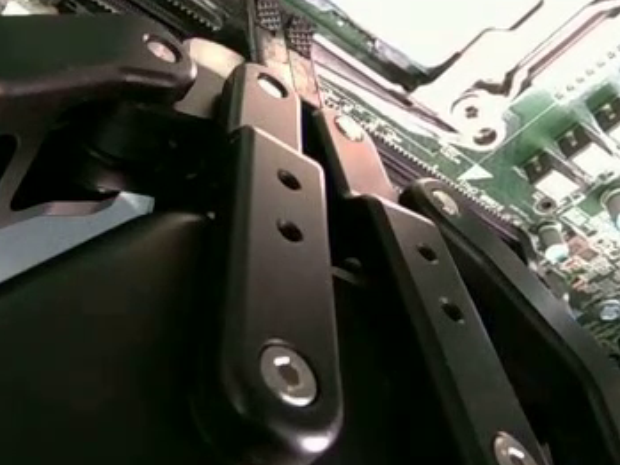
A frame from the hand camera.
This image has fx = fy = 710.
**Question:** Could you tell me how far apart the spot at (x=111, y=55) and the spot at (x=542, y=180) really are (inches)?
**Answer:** 4.6 in

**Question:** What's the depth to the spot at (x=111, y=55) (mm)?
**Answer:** 104 mm

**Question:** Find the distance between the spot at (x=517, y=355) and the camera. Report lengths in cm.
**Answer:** 11.7 cm

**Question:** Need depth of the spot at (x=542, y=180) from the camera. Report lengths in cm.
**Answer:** 18.3 cm

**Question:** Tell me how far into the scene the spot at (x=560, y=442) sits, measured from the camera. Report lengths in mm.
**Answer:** 107 mm

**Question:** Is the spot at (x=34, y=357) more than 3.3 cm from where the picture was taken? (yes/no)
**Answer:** yes

